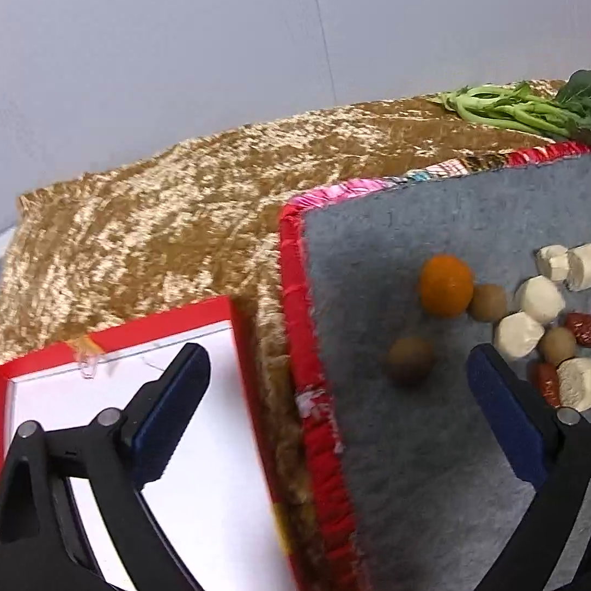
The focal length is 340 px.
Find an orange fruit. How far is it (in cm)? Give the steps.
Position in the image: (446, 279)
Edge pixels: (446, 254), (446, 317)
Apparent span = 317 − 254 = 63 px
Physical span ≈ 3.2 cm
Distance from the camera = focal length × physical span ÷ apparent span = 340 × 3.2 ÷ 63 = 17.3 cm
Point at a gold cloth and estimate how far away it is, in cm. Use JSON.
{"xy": [180, 225], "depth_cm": 23.9}
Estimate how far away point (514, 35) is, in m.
0.268
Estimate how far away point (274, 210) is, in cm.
23.4
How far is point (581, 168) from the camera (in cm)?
21.7
